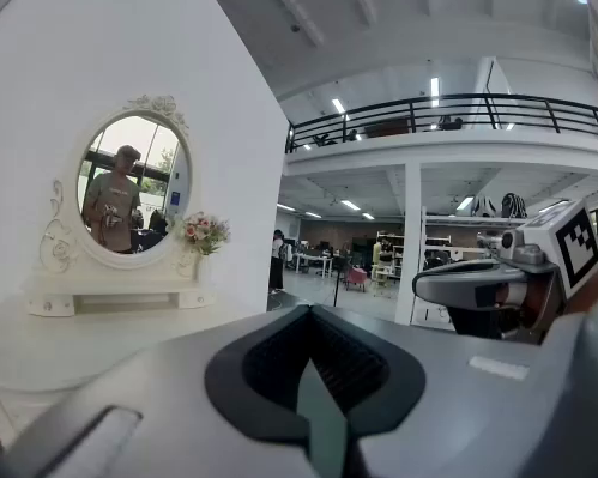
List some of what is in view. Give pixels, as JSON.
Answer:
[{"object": "table", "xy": [65, 344]}]

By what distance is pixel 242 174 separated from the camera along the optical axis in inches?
39.10

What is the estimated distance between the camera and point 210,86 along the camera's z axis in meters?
0.690

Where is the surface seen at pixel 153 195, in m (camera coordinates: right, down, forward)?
(-0.617, -0.170, 0.642)

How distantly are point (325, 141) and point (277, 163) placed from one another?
2.613m

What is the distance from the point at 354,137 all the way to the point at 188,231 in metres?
3.387

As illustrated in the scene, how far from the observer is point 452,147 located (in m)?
1.923

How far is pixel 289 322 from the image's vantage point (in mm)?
86

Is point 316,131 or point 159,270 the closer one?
point 159,270

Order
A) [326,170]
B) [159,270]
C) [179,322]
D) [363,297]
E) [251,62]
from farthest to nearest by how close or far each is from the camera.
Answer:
[363,297] → [326,170] → [251,62] → [159,270] → [179,322]

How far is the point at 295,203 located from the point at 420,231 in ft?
9.592

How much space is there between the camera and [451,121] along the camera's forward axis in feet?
7.223

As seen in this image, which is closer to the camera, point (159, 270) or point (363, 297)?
point (159, 270)

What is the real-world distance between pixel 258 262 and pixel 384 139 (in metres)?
2.678

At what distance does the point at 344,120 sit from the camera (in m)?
3.017

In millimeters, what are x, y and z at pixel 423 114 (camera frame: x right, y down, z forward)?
(2170, -2140, 2317)

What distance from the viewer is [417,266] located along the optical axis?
2181 millimetres

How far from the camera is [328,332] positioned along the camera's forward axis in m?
0.086
